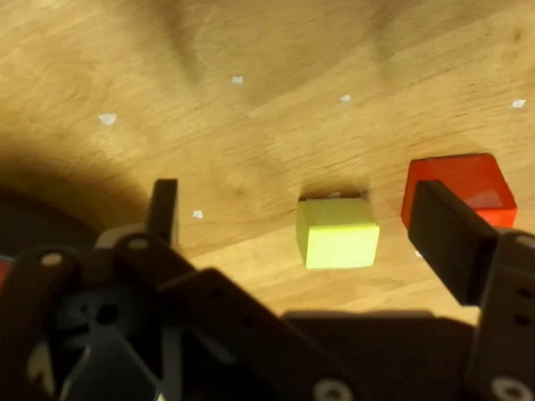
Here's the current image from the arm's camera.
- Pushing the red block at pixel (470, 175) over toward the yellow-green block at pixel (337, 229): right or left, camera view?
= left
- If objects are stored in an array ordered by image column, with index 0 at the left, which gets index 0: the yellow-green block at pixel (337, 229) or the red block at pixel (470, 175)?
= the yellow-green block
